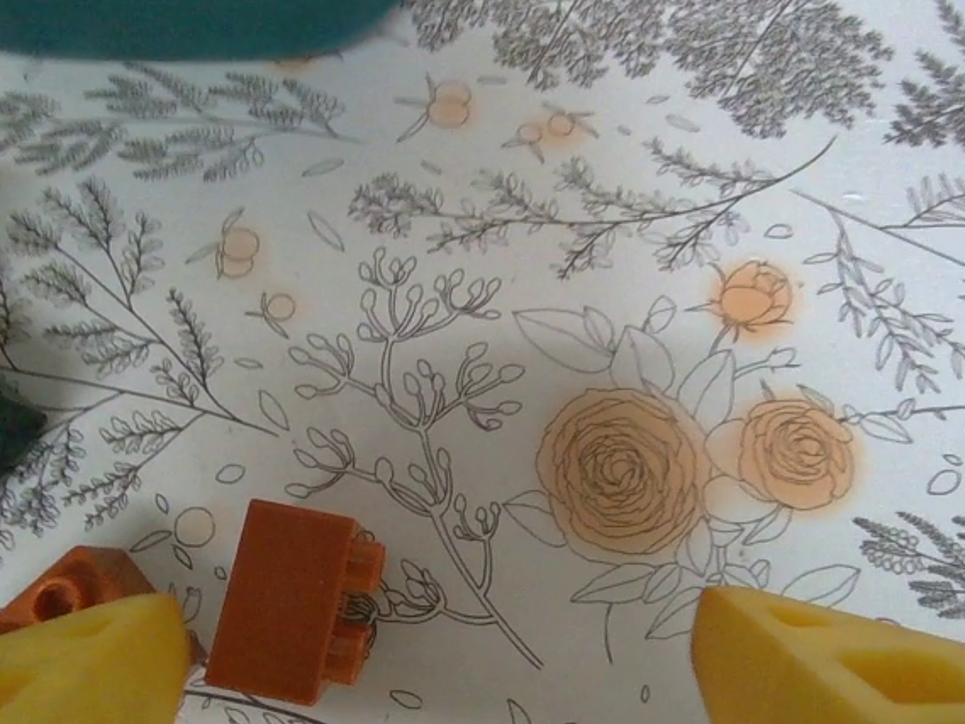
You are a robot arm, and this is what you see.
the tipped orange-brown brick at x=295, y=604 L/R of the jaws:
left
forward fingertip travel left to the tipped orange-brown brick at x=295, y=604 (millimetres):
16
